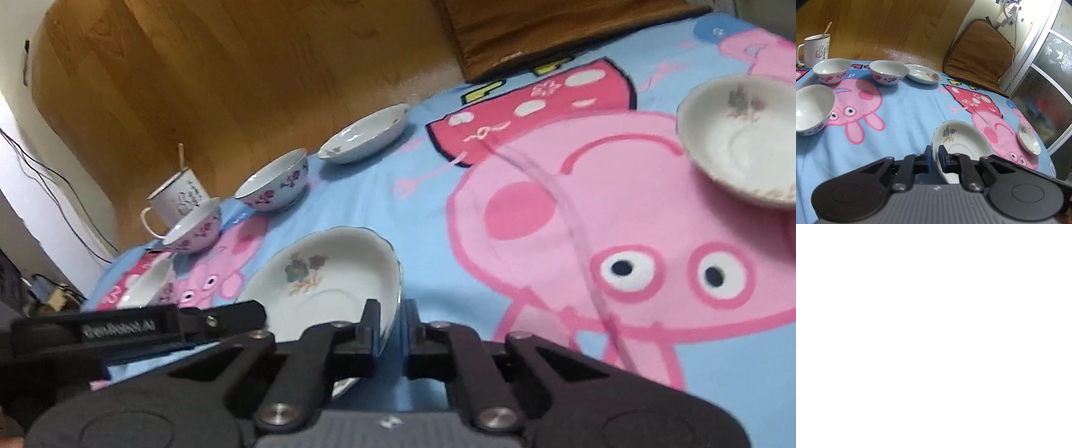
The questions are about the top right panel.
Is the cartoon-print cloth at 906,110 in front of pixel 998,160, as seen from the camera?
no

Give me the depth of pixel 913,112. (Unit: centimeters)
approx. 23.1 cm

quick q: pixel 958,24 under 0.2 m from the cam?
no

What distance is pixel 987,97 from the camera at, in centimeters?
approx. 45.7 cm

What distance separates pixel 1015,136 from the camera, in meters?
approx. 0.327 m

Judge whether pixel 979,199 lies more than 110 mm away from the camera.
no

